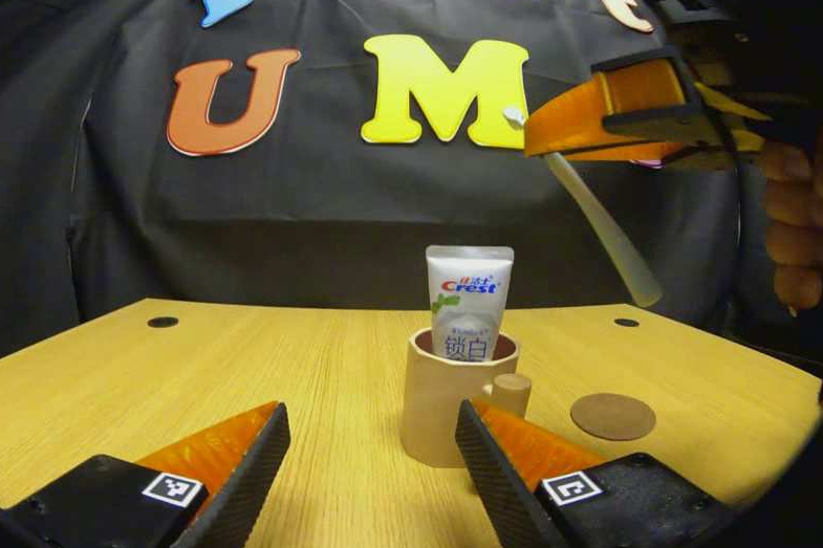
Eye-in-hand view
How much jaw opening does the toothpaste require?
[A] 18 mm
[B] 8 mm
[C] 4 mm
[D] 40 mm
D
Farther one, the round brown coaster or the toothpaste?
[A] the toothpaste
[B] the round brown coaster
B
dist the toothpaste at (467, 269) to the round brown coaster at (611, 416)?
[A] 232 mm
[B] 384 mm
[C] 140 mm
A
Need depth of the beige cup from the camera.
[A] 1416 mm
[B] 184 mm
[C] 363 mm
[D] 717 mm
B
